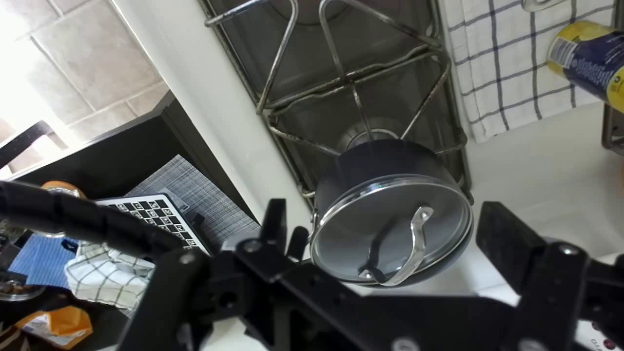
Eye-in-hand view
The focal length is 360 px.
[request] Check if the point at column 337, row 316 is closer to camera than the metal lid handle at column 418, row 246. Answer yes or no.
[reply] yes
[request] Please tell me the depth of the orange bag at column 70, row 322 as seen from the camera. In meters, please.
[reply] roughly 0.858 m
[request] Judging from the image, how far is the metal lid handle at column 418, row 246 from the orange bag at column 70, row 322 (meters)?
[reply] roughly 0.909 m
